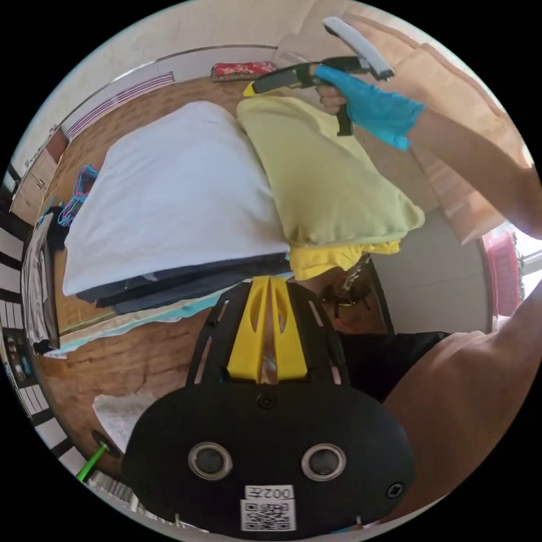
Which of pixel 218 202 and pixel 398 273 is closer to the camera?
pixel 218 202

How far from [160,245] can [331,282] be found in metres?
1.323

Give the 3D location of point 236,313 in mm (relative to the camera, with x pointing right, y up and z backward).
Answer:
(-21, -21, -87)

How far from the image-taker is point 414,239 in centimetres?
101.7

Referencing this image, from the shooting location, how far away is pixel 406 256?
1.127 meters

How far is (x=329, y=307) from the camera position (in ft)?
4.251

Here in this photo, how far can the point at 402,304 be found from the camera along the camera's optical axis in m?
1.312

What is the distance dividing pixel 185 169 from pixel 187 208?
2.21 inches

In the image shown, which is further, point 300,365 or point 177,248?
point 177,248

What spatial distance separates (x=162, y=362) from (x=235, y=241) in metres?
1.176

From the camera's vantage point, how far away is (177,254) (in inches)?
6.70

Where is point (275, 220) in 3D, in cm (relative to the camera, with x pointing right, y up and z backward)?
(0.2, 8.1, -22.8)

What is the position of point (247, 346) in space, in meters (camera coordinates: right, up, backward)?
(-0.013, -0.034, -0.071)

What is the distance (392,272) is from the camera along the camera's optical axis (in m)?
1.302

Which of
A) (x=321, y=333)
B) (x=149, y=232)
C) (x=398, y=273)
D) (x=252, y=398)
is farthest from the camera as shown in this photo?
(x=398, y=273)

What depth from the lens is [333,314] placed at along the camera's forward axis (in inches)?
50.94

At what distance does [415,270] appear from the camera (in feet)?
3.609

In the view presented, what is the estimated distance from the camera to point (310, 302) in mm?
94

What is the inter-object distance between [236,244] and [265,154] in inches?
6.19

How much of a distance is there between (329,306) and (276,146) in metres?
1.276

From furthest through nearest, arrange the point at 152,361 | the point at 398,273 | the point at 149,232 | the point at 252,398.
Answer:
the point at 398,273
the point at 152,361
the point at 149,232
the point at 252,398

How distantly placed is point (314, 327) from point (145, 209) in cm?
21.6
